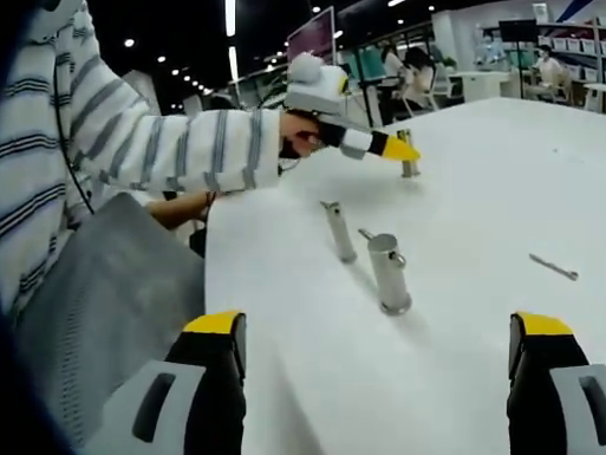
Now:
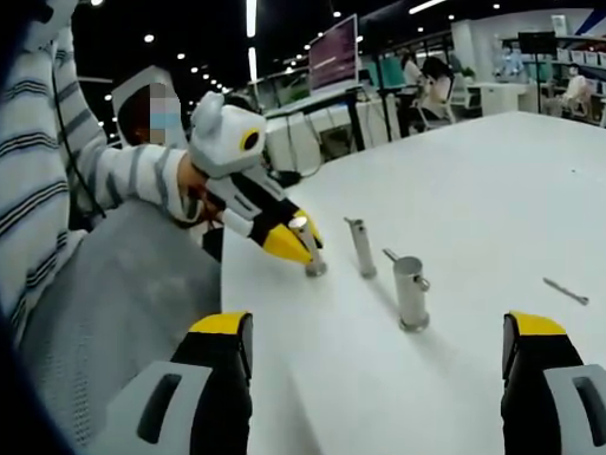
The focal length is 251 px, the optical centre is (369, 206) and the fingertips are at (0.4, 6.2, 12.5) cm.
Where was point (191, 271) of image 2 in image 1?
[178, 268]
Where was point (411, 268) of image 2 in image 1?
[386, 245]
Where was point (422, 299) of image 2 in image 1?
[401, 279]
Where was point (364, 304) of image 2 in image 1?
[345, 288]
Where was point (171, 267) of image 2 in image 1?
[158, 266]
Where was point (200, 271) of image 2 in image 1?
[186, 268]
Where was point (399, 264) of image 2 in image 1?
[374, 241]
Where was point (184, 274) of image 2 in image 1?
[171, 272]
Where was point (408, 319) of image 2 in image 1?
[389, 301]
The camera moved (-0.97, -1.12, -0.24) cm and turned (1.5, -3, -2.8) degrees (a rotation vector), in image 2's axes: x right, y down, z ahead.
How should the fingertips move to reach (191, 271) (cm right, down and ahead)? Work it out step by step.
In image 1: (178, 268)
Lens distortion: too large to triangulate
Estimated depth ≈ 24.8 cm
Right of the camera ≈ -22.2 cm
Down from the camera ≈ 8.1 cm
Offset = (right, down, depth) − fingertips = (-22.2, 8.1, 24.8) − (0.4, 6.2, 12.5) = (-22.6, 1.9, 12.3) cm
Between the fingers? no
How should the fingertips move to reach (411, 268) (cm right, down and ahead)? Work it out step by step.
In image 1: (386, 245)
Lens distortion: too large to triangulate
Estimated depth ≈ 15.5 cm
Right of the camera ≈ 2.7 cm
Down from the camera ≈ 4.0 cm
Offset = (right, down, depth) − fingertips = (2.7, 4.0, 15.5) − (0.4, 6.2, 12.5) = (2.3, -2.2, 3.0) cm
Between the fingers? no
